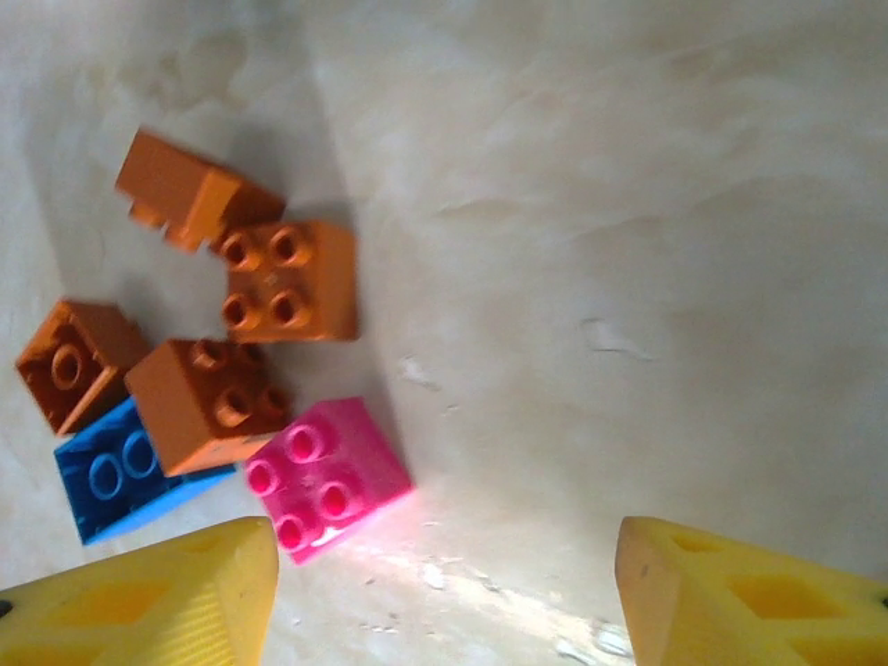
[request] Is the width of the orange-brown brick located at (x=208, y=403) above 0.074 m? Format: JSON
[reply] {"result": false}
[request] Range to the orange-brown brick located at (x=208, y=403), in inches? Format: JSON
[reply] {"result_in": 5.5}
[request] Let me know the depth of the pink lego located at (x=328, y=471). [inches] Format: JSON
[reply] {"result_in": 5.4}
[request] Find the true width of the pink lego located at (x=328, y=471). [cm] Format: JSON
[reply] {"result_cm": 3.5}
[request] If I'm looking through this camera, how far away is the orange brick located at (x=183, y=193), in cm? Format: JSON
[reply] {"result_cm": 14.3}
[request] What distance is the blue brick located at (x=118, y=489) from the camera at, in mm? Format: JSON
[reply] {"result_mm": 160}
